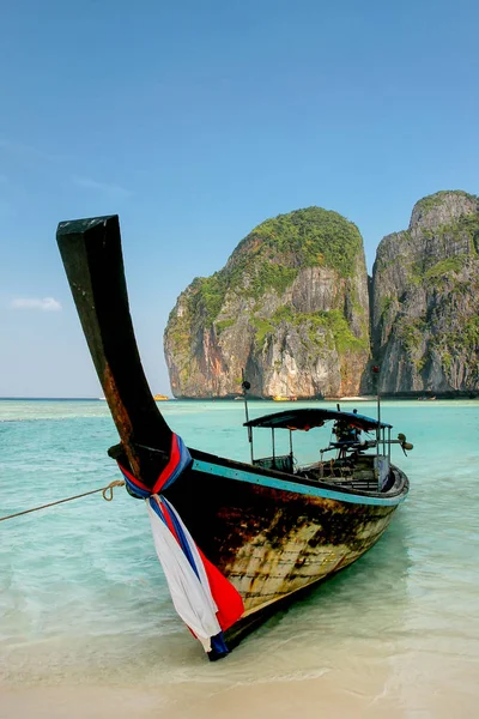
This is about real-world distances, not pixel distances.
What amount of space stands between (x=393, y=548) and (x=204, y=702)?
480 centimetres

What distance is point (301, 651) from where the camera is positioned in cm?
451

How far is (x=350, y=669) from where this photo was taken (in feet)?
13.8

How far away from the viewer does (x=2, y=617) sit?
5527 mm

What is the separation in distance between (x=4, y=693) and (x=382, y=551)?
5.25 metres

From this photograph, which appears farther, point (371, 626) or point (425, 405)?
point (425, 405)

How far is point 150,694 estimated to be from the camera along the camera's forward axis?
12.8 feet

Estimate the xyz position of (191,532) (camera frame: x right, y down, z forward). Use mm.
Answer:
(-366, 1305, 4070)

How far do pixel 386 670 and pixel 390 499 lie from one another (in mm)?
2881

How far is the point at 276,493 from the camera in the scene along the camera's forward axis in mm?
4516

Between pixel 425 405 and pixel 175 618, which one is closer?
pixel 175 618

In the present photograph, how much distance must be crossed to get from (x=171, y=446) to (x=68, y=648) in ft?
8.01

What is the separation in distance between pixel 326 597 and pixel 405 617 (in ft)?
2.76

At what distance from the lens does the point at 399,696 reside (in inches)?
150

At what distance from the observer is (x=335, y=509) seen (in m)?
5.32

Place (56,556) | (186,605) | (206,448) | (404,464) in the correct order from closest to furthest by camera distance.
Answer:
(186,605)
(56,556)
(404,464)
(206,448)

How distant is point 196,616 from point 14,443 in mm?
21734

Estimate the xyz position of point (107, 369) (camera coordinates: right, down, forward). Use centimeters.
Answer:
(-85, 7, 347)

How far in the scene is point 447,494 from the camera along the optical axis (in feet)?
39.8

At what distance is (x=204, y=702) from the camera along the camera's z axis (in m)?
3.73

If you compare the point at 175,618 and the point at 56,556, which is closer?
the point at 175,618

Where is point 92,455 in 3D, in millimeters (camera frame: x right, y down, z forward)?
(-5375, 3532, 19781)

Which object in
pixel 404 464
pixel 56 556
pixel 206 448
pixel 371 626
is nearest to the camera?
pixel 371 626
